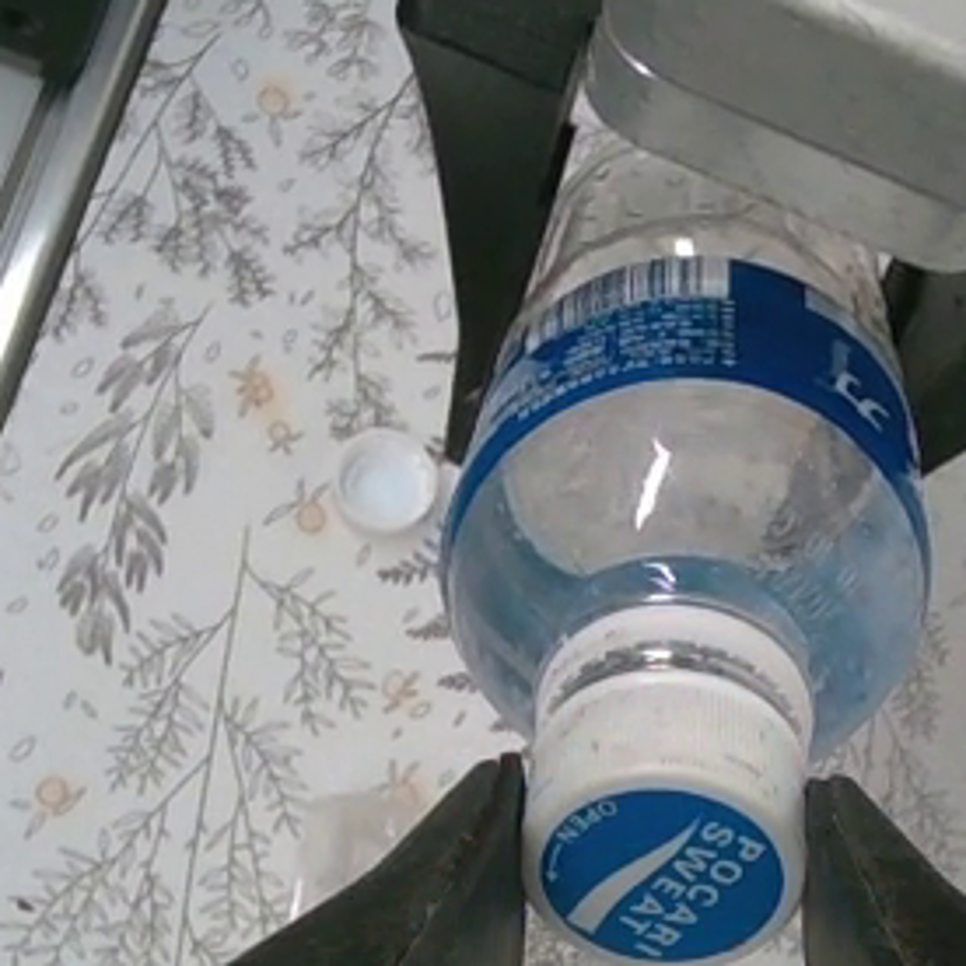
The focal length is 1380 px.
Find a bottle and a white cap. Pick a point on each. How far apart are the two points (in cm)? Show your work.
Bottle: pixel (687, 554), depth ≈ 15.5 cm
White cap: pixel (663, 834), depth ≈ 13.1 cm
Offset in the image plane ≈ 2.8 cm
Depth offset = 15.5 − 13.1 = 2.4 cm
Total distance = √(offset in the image plane² + depth offset²) = √(2.8² + 2.4²) = 3.7 cm
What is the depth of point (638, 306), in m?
0.168
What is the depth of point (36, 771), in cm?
37.8
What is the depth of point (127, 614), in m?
0.394
